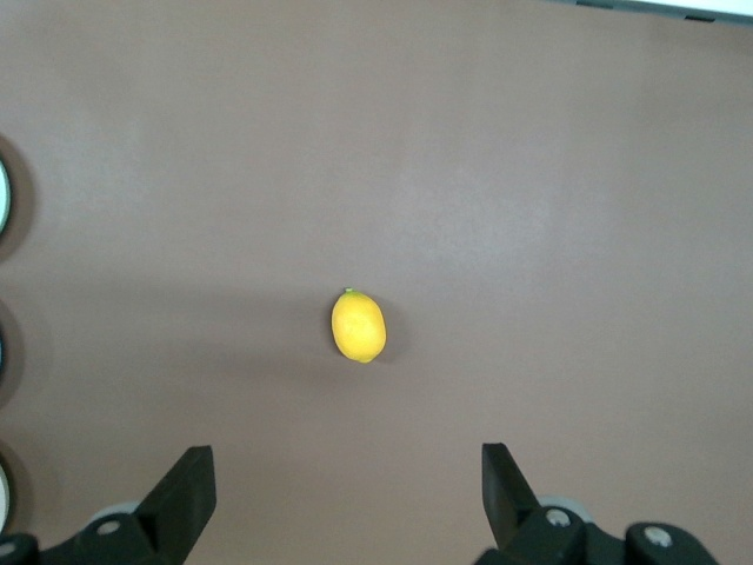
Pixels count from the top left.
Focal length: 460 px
**Is the lemon less than 30 cm from where the fingers end? (Y/N)**
N

